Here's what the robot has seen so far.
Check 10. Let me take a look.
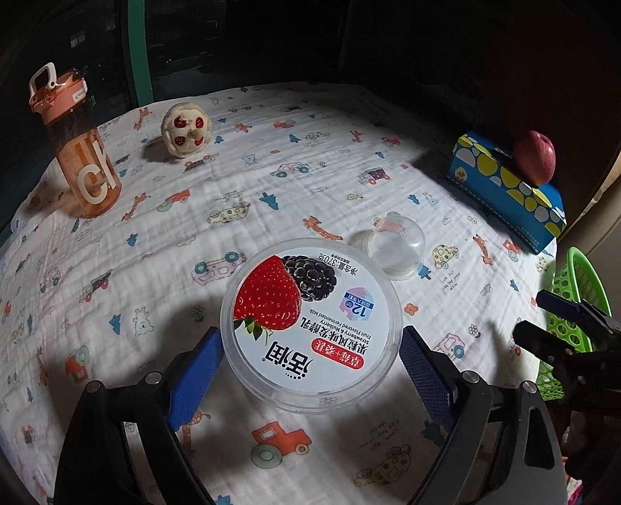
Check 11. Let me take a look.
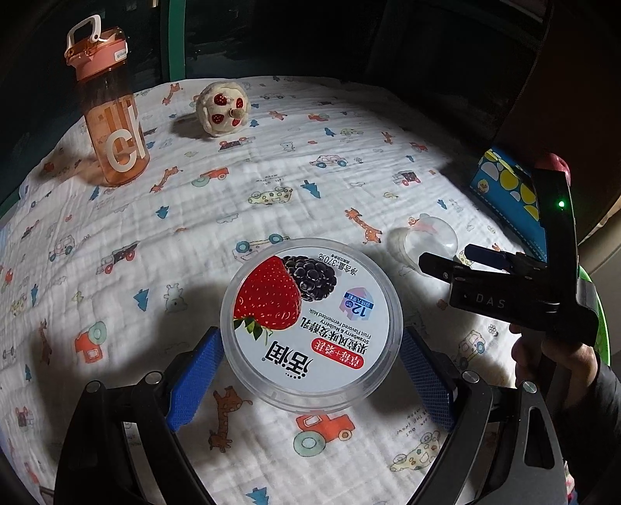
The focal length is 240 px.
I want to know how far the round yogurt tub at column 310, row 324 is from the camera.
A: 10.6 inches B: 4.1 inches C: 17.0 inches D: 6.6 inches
B
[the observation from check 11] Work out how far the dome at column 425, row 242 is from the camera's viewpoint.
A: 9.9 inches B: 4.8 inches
A
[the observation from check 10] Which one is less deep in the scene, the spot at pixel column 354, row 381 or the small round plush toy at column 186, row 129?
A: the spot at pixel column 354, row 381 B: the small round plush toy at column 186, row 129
A
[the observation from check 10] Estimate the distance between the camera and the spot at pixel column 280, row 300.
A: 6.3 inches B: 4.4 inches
B
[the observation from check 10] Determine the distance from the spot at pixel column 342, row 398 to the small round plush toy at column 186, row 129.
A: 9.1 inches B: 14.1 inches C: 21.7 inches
B
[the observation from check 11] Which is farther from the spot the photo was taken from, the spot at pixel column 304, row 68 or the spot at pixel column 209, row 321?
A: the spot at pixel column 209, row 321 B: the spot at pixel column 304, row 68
B
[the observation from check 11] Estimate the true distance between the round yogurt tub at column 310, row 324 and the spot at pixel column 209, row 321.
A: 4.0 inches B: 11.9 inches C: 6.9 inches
A
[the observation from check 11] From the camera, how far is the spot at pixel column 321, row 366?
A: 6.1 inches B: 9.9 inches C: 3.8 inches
C
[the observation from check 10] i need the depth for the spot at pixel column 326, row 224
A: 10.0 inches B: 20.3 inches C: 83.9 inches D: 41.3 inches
A
